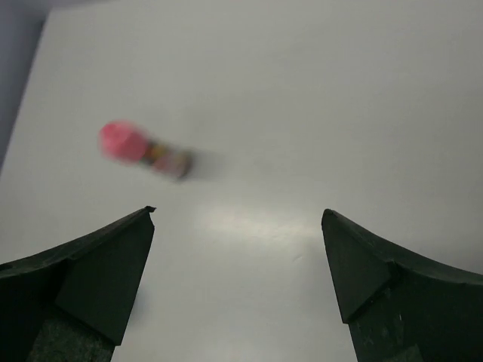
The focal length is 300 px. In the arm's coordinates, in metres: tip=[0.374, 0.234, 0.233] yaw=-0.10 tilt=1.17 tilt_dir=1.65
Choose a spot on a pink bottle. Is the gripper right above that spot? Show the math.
Pink bottle: at (124, 142)
Where the gripper would land: (316, 241)
Gap right in the image ~ -0.167 m
Gap up in the image ~ 0.095 m
Image right, in the arm's axes = (cos(yaw), sin(yaw)) = (cos(-0.10), sin(-0.10)) = (0.995, -0.100)
Image up, in the arm's axes = (-sin(yaw), cos(yaw)) = (0.100, 0.995)
Move = gap right * image right + gap up * image up = -0.167 * (0.995, -0.100) + 0.095 * (0.100, 0.995) = (-0.157, 0.111) m
Goal = tip + move = (0.374, 0.234) + (-0.157, 0.111) = (0.217, 0.345) m
Length of the move = sqrt((-0.157)**2 + 0.111**2) = 0.192 m
Lined up (within 0.02 m)? 0.192 >= 0.02, so no
